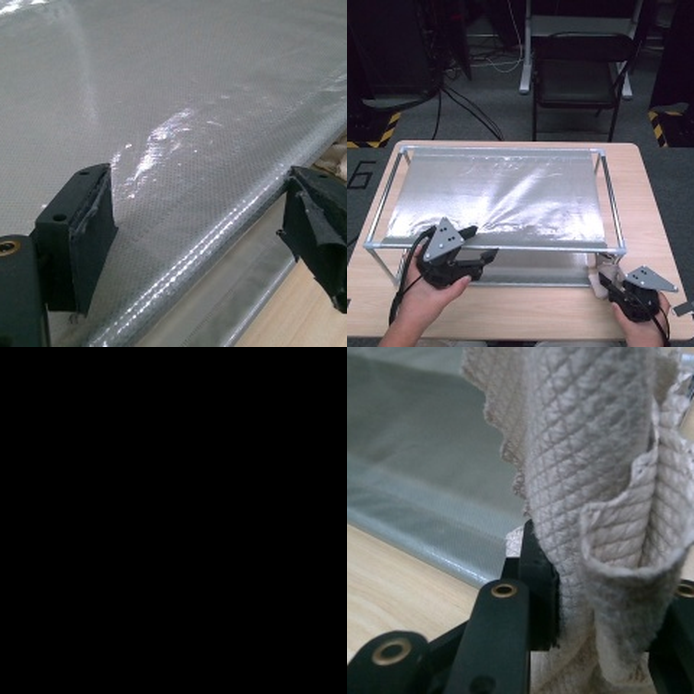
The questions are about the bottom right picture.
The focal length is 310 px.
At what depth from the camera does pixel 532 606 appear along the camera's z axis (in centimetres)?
7.8

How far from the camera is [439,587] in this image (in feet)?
0.528

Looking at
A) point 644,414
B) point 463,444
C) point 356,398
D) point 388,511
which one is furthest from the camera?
point 356,398

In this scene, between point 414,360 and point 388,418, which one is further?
point 414,360

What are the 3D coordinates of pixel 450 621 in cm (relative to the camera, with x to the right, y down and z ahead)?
(-3.2, 4.7, 14.8)

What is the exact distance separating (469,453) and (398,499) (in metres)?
0.059

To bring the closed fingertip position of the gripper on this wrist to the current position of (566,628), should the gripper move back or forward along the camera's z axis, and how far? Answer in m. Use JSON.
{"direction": "back", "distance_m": 0.030}

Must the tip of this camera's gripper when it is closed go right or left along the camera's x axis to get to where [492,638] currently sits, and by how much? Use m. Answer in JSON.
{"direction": "left", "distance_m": 0.024}

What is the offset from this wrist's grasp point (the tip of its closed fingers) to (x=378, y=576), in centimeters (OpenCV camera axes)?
(-9.3, 2.1, 6.0)

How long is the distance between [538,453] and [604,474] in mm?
15

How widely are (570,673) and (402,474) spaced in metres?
0.181

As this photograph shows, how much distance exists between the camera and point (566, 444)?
0.060 m

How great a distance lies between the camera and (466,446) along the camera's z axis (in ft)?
0.775

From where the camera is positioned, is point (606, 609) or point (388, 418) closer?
point (606, 609)

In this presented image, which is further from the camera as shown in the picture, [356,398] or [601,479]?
[356,398]

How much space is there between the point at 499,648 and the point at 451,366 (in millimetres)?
338

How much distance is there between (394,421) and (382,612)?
0.583 feet

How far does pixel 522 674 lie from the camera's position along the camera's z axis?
0.163ft

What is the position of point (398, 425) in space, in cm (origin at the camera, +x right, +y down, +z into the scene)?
(-10.0, -7.8, 26.7)

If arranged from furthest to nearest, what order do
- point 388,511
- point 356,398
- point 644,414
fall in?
point 356,398 > point 388,511 > point 644,414

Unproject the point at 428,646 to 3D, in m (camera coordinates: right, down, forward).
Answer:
(-0.018, 0.025, 0.062)

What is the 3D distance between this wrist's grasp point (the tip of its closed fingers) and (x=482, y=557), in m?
0.070

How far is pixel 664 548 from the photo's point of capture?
0.199 ft

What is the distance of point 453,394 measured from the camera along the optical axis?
29.0cm

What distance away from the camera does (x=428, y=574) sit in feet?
0.548

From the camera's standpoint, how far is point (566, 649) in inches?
3.28

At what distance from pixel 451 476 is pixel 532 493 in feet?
0.497
